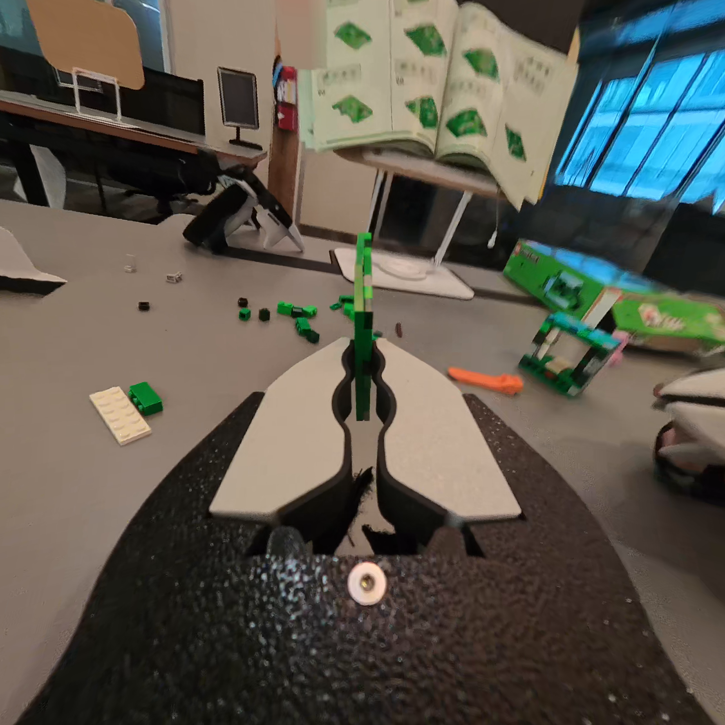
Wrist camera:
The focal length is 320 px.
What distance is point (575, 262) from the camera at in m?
0.59

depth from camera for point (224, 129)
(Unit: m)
2.89

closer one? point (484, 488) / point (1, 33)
point (484, 488)

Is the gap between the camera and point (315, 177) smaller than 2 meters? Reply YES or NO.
NO

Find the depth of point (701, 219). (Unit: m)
1.28

